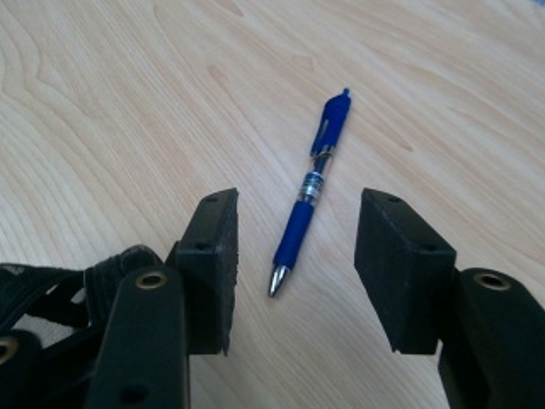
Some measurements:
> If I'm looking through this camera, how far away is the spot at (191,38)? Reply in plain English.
Somewhere near 0.287 m.
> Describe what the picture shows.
The open black jaws of a gripper reach toward a blue retractable pen with a silver tip, resting on a pale wood-grain tabletop.
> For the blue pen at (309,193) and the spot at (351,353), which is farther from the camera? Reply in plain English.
The farther one is the blue pen at (309,193).
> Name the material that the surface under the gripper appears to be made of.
Wood or wood-effect laminate
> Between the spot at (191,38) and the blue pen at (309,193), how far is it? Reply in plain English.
That's roughly 0.169 m.
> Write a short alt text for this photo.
A blue pen lies on a light wood-grain surface between two black gripper jaws.
